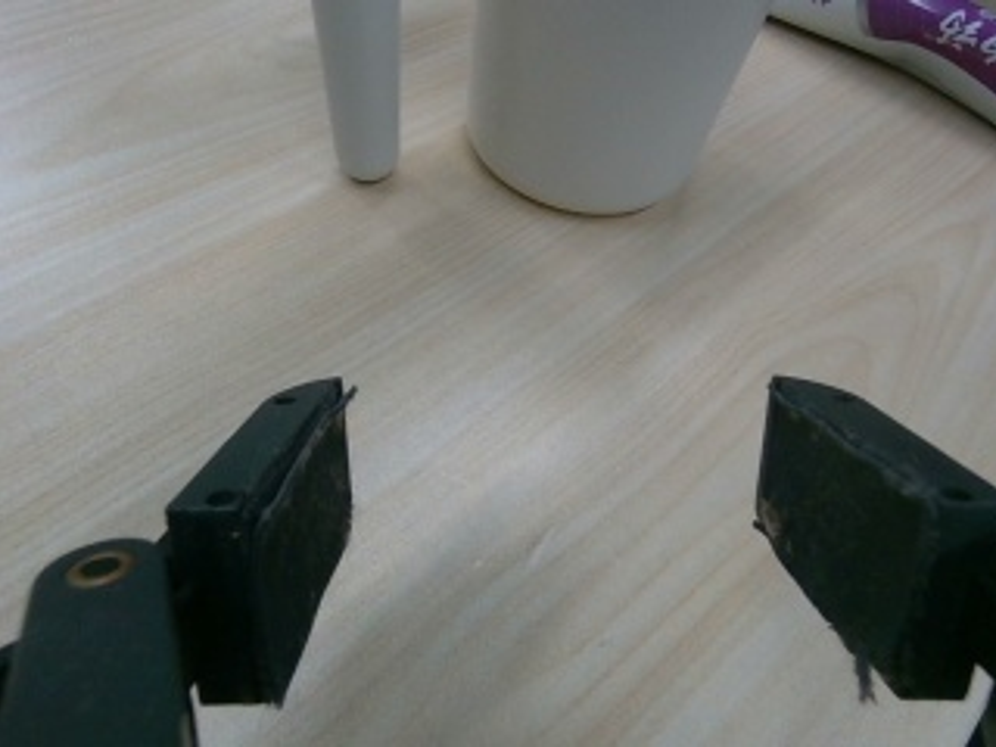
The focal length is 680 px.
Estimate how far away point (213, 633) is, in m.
0.07
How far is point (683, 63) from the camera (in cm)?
15.5
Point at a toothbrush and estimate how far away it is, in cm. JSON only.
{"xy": [368, 154], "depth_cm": 17.9}
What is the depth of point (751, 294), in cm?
18.5
